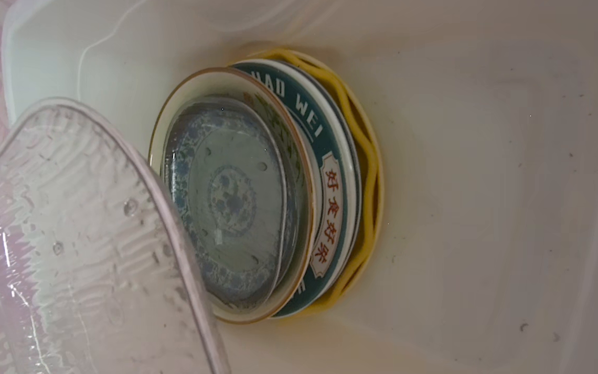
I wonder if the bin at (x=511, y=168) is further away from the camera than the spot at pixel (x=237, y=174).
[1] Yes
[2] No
[2] No
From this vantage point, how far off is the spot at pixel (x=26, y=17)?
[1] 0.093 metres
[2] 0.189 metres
[2] 0.189 metres
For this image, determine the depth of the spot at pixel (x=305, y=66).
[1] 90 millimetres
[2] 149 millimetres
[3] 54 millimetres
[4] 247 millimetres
[4] 247 millimetres
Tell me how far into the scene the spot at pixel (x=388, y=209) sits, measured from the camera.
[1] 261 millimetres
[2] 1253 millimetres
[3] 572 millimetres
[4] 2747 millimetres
[1] 261 millimetres
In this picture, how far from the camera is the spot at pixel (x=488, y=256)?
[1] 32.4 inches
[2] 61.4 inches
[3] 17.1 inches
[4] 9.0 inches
[4] 9.0 inches
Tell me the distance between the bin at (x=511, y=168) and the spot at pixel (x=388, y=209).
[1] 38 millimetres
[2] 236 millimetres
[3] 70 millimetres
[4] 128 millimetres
[3] 70 millimetres
